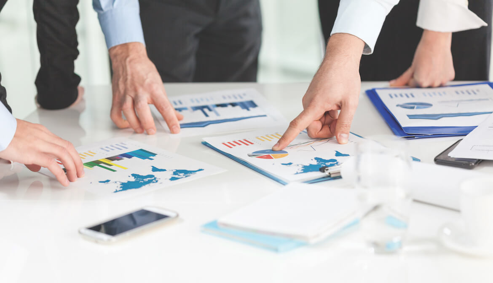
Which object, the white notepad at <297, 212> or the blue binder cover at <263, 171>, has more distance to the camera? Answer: the blue binder cover
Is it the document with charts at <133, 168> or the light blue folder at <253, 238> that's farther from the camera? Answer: the document with charts
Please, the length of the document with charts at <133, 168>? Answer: 283 millimeters
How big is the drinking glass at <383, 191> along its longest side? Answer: 132 millimeters
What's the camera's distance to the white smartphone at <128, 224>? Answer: 938 millimeters
